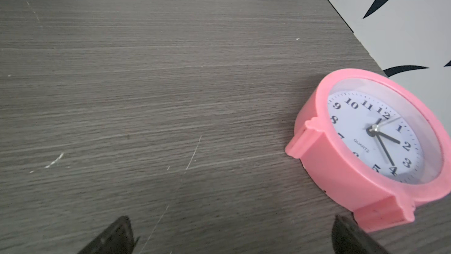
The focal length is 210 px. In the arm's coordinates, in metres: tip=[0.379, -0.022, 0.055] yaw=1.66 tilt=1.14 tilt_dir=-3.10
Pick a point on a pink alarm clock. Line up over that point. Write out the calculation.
Pink alarm clock: at (377, 139)
Spot straight below the gripper: (230, 242)
Offset right in the image: about 0.106 m
Offset up in the image: about 0.062 m
Image right, in the arm's axes = (cos(yaw), sin(yaw)) = (cos(1.66), sin(1.66)) = (-0.089, 0.996)
Image up, in the arm's axes = (-sin(yaw), cos(yaw)) = (-0.996, -0.089)
Move = offset right * image right + offset up * image up = 0.106 * (-0.089, 0.996) + 0.062 * (-0.996, -0.089) = (-0.071, 0.100) m
Goal = tip + move = (0.379, -0.022) + (-0.071, 0.100) = (0.308, 0.078) m
Length of the move = sqrt((-0.071)^2 + 0.100^2) = 0.123 m
Lined up to begin with (within 0.02 m)? 0.123 >= 0.02, so no
